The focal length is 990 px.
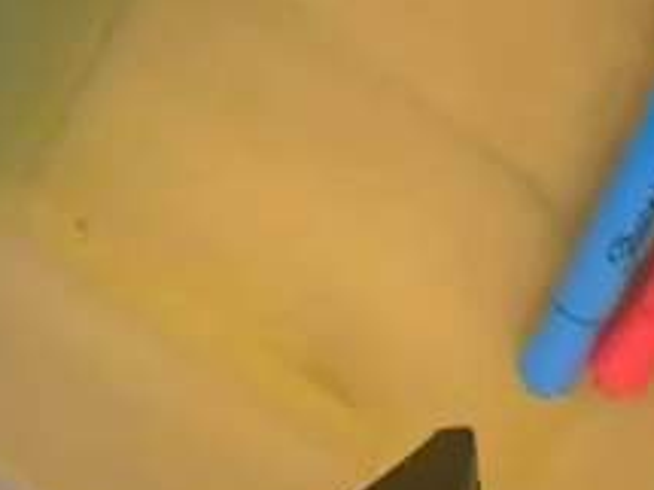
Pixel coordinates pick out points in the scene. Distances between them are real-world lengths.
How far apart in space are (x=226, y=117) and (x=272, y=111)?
13mm

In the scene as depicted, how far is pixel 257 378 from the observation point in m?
0.305

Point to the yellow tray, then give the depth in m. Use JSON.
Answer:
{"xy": [190, 147], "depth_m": 0.281}

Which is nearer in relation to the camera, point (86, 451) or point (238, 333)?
point (86, 451)

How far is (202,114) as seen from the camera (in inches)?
10.90

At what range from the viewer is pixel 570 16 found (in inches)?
9.50

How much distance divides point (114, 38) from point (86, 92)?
18mm

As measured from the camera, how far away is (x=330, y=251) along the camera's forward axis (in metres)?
0.284

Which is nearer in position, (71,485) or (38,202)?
(71,485)

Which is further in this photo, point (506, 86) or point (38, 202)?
point (38, 202)

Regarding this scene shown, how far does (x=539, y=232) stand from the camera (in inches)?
10.46

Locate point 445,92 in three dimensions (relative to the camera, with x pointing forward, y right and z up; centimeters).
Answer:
(25.7, 3.1, 3.9)

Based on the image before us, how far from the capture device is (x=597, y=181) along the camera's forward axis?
25.5 cm

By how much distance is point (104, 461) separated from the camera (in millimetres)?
261

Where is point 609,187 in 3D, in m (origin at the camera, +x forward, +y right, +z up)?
(0.241, 0.071, 0.015)

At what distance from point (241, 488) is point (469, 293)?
83mm

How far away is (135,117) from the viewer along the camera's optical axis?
0.282 m

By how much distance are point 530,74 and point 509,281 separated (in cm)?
5.9
